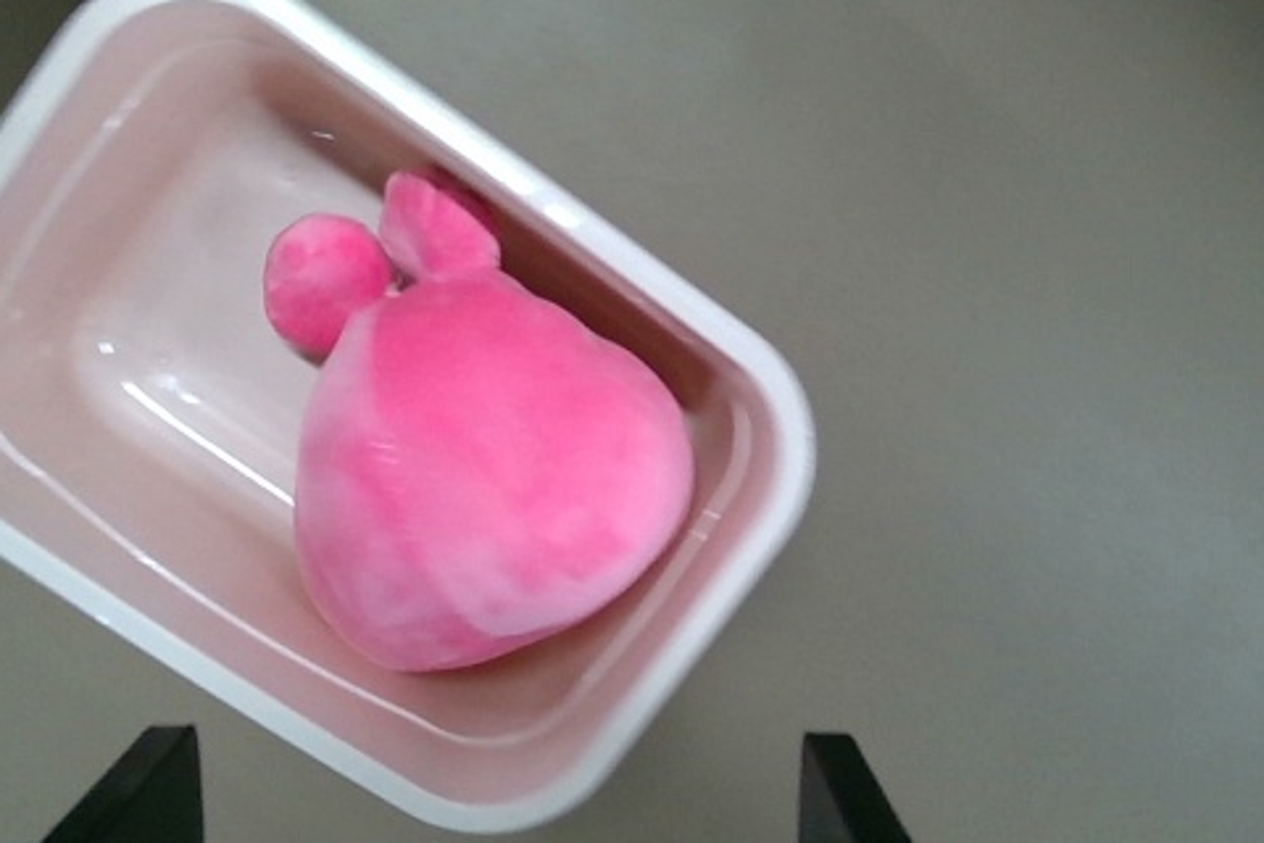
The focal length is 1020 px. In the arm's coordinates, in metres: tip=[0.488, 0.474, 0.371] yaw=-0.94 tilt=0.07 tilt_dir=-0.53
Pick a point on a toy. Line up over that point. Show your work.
Toy: at (430, 501)
Going straight down, the gripper lands at: (510, 436)
Gap right in the image ~ -0.029 m
Gap up in the image ~ 0.000 m
Image right, in the arm's axes = (cos(yaw), sin(yaw)) = (cos(-0.94), sin(-0.94)) = (0.590, -0.808)
Image up, in the arm's axes = (-sin(yaw), cos(yaw)) = (0.808, 0.590)
Move = gap right * image right + gap up * image up = -0.029 * (0.590, -0.808) + 0.000 * (0.808, 0.590) = (-0.017, 0.023) m
Target = tip + move = (0.488, 0.474) + (-0.017, 0.023) = (0.471, 0.497) m
Distance to move = sqrt((-0.017)**2 + 0.023**2) = 0.029 m
Lined up before moving (within 0.02 m)? 0.029 >= 0.02, so no
